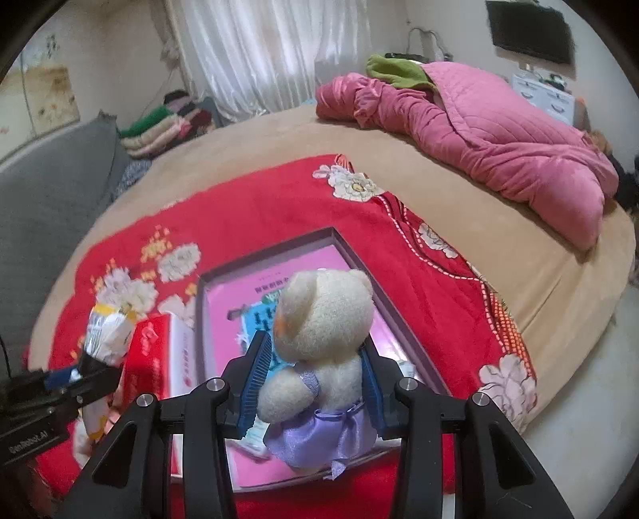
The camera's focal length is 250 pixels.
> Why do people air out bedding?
Airing out bedding lets moisture escape and keeps it smelling fresh.
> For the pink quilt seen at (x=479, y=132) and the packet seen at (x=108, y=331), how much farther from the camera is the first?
From the viewpoint, the pink quilt seen at (x=479, y=132) is farther than the packet seen at (x=108, y=331) by approximately 30.5 cm.
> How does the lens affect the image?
The wide-angle lens makes the scene look curved, with dark corners at the edges.
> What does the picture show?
A gripper holds a white plush toy over a tray on a bed, with a red floral cloth beneath and a pink quilt behind.
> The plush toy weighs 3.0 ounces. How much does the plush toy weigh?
The plush toy weighs 3.0 ounces.
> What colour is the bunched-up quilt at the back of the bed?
Pink
